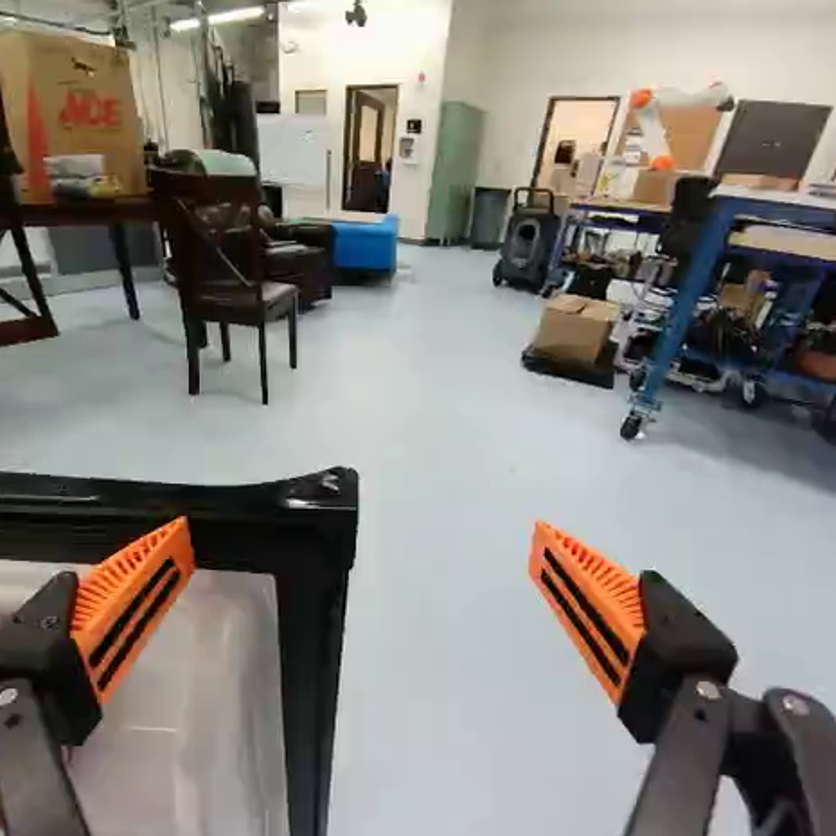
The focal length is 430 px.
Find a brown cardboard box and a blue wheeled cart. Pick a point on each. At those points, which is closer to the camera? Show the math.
Brown cardboard box: pixel (574, 329), depth ≈ 258.6 cm
Blue wheeled cart: pixel (826, 213), depth ≈ 136.8 cm
Compare the depths: 136.8 < 258.6
Answer: blue wheeled cart
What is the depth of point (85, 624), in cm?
11.7
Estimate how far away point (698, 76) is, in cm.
521.9
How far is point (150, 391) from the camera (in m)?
2.017
